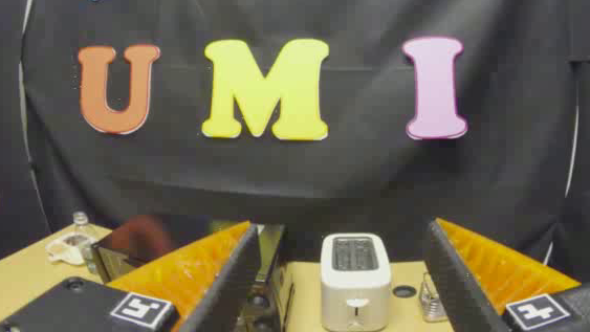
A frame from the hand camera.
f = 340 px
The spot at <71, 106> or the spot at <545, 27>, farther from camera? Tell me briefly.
The spot at <71, 106> is the more distant one.
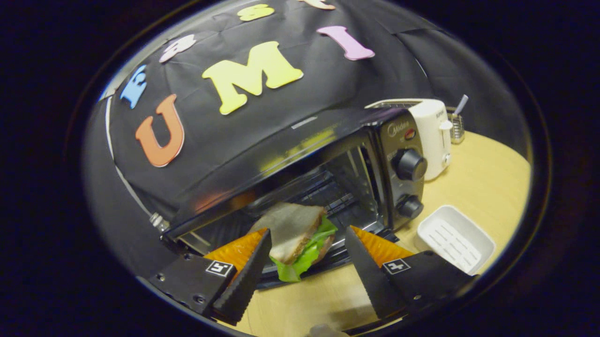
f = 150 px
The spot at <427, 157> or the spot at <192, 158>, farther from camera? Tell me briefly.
The spot at <192, 158> is the more distant one.
